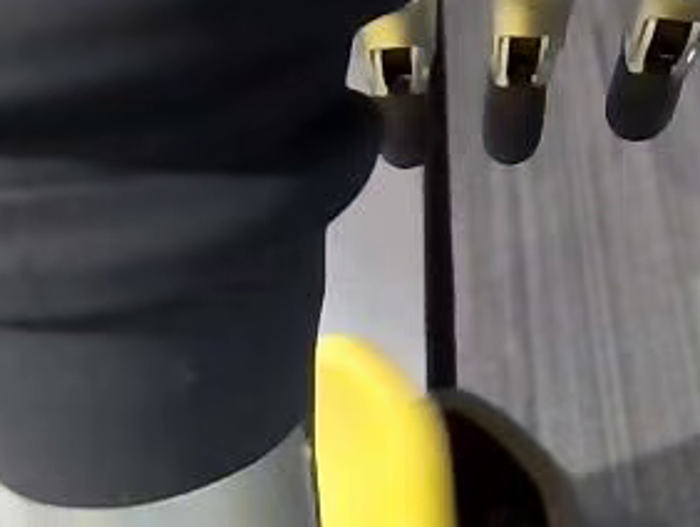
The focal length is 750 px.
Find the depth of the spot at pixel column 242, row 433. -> 64 mm
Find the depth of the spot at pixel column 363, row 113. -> 64 mm
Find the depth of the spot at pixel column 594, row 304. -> 765 mm
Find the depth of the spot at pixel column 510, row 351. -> 823 mm
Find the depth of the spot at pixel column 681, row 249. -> 715 mm
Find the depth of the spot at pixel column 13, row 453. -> 64 mm
